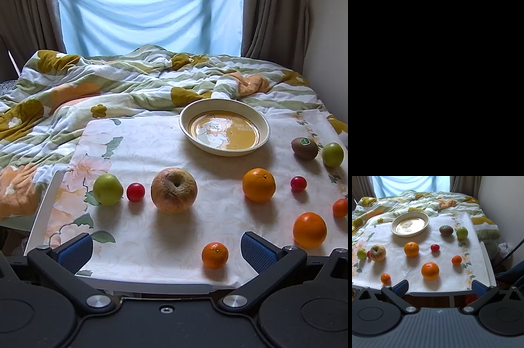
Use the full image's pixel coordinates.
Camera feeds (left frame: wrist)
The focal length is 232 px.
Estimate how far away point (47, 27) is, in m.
1.12
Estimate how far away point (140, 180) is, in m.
0.41
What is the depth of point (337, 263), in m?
0.07
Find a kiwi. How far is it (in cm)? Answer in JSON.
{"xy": [304, 148], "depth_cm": 40.7}
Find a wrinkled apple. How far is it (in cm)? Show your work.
Position in the image: (174, 190)
Edge pixels: (150, 190), (197, 190)
Apparent size = 197 - 150 = 47 px
Real size ≈ 6.8 cm
Depth = focal length * real size / apparent size = 232 * 6.8 / 47 = 33.6 cm
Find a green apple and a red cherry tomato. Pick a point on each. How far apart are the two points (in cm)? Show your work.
Green apple: pixel (107, 189), depth ≈ 35.1 cm
Red cherry tomato: pixel (135, 191), depth ≈ 36.8 cm
Difference across the image ≈ 4.1 cm
Depth difference = 36.8 - 35.1 = 1.7 cm
Straight-line distance = sqrt(difference across the image^2 + depth difference^2) = sqrt(4.1^2 + 1.7^2) = 4.4 cm
